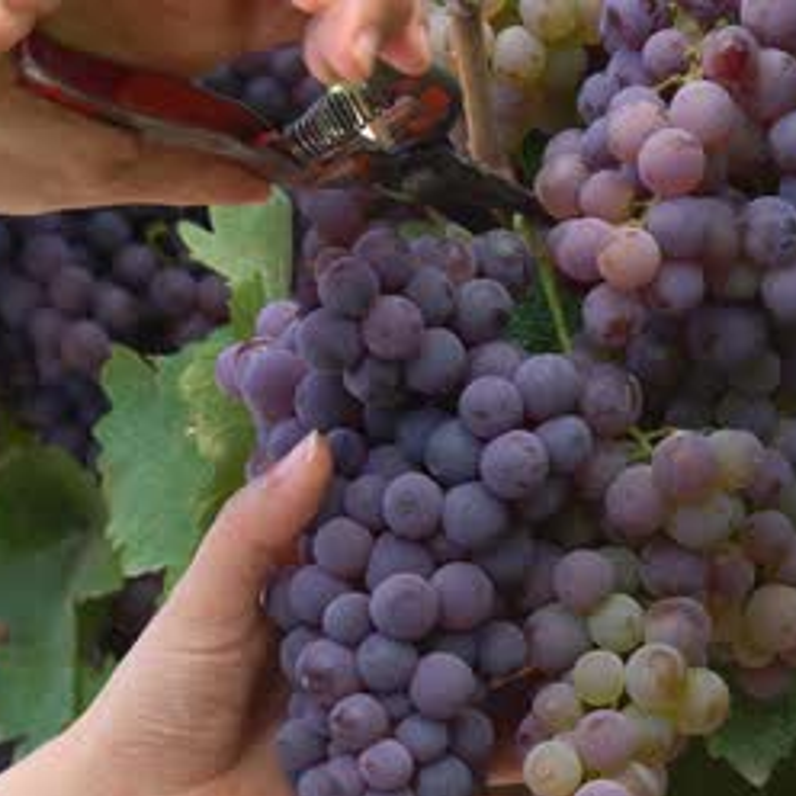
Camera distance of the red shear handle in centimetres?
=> Approx. 99.2 centimetres
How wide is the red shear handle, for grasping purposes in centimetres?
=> Approx. 1.7 centimetres
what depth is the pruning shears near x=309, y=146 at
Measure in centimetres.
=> Approx. 96.1 centimetres
